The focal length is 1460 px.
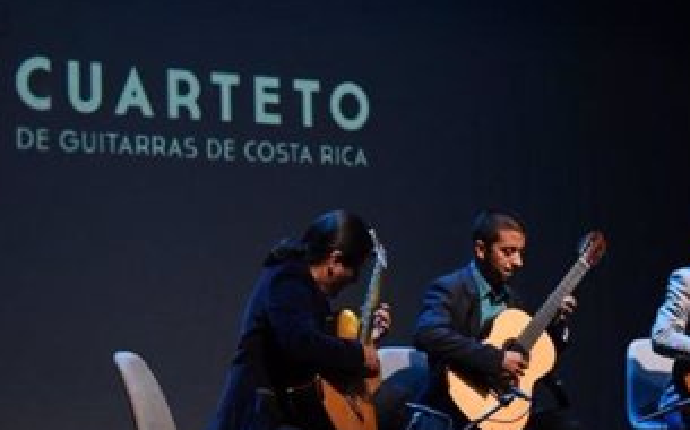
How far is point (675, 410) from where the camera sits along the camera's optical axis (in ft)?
16.8

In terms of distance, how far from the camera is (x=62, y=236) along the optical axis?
6.83 metres

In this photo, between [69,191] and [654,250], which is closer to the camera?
[69,191]

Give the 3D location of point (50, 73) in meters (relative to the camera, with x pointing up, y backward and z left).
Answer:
(0.65, -6.84, 1.35)

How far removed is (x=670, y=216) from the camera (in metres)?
8.33

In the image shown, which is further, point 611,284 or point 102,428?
point 611,284

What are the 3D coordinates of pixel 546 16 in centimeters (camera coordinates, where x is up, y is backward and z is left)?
(111, -807, -112)

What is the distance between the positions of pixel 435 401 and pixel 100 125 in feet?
8.39

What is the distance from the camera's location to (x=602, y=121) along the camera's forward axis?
819 centimetres

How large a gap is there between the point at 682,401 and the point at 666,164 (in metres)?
3.46

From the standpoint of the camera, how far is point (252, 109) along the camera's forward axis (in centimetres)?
728

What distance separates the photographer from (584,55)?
26.8 feet

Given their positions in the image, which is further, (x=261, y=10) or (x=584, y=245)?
(x=261, y=10)

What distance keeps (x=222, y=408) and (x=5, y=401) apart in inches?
105

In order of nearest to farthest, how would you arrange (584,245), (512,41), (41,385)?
(584,245) → (41,385) → (512,41)

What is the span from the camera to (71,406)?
22.3 feet

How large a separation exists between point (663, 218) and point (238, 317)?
103 inches

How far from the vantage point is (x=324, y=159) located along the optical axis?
7.42m

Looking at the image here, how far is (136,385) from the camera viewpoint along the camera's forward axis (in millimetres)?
4375

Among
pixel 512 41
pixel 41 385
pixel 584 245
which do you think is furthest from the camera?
pixel 512 41

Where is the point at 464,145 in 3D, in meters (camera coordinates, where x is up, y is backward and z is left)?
(0.37, -7.81, -0.64)

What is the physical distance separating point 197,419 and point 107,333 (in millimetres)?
622

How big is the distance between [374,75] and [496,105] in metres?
0.76
